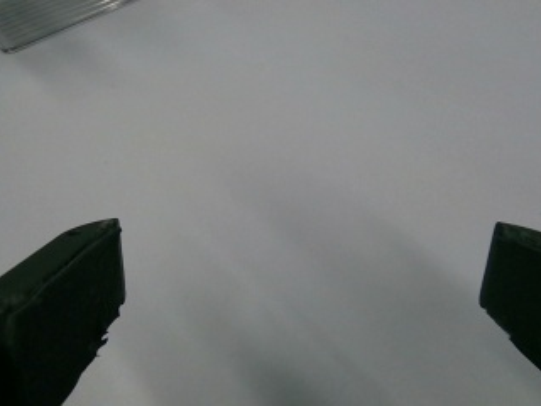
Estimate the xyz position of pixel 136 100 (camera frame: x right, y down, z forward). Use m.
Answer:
(-0.088, -0.067, 0.239)

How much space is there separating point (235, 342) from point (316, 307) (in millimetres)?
36

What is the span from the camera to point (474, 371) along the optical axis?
5.25 inches

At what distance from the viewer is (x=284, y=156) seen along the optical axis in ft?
0.663

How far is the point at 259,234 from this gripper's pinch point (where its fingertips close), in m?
0.062

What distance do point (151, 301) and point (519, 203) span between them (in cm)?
17.6

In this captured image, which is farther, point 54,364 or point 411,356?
point 411,356

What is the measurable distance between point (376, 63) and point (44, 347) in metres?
0.250

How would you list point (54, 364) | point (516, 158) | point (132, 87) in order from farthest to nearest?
point (132, 87) > point (516, 158) > point (54, 364)

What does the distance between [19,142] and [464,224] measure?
252 mm

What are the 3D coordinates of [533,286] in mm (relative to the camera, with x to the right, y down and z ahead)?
(53, 17, 75)

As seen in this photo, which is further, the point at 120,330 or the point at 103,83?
the point at 103,83

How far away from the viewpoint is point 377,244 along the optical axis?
16.7 centimetres

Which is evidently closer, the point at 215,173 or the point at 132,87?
the point at 215,173

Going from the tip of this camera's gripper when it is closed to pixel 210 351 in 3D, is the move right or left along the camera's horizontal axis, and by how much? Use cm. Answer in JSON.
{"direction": "left", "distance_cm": 3.1}

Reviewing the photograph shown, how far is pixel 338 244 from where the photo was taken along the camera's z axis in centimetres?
16.8

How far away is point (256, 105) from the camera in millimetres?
230

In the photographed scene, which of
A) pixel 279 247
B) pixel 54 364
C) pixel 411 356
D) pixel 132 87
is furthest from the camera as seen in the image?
pixel 132 87

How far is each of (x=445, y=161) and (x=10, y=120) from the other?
266mm

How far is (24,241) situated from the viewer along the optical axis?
177 millimetres

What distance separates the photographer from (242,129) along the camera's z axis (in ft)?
0.711

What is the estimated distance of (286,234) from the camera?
0.172m

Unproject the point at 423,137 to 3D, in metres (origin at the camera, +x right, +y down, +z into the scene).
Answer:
(0.085, -0.036, 0.206)

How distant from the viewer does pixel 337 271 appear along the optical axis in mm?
160

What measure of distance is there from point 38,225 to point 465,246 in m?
0.206

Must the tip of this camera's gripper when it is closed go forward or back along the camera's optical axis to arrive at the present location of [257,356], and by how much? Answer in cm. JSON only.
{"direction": "forward", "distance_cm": 2.8}

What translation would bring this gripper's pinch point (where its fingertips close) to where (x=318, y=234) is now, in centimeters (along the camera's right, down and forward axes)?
(1.5, 0.6, 5.9)
